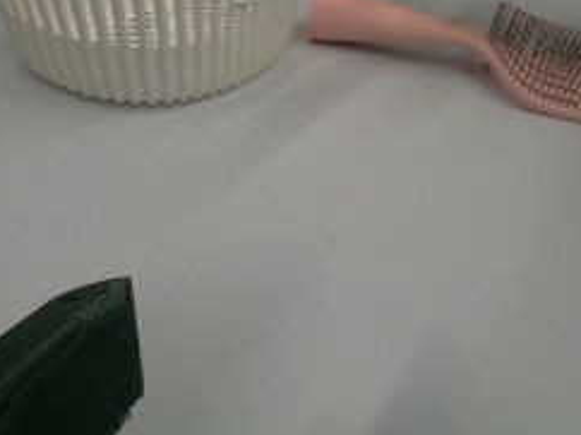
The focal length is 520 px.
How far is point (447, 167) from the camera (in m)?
0.255
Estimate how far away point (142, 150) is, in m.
0.226
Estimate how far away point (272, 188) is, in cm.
22.4
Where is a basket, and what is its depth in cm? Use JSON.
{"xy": [138, 39], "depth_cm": 21.4}
